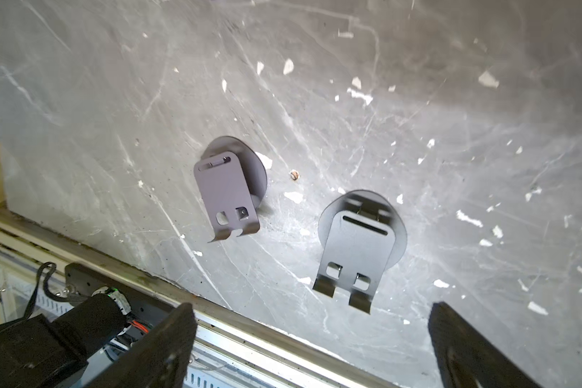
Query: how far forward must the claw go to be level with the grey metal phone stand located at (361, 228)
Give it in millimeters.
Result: Approximately 116 millimetres
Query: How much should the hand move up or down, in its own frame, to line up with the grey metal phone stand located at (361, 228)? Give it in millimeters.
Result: Down: 48 millimetres
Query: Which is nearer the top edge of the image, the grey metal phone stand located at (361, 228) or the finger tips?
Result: The grey metal phone stand located at (361, 228)
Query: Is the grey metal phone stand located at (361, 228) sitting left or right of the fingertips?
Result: Right
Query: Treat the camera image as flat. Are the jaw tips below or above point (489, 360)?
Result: Above
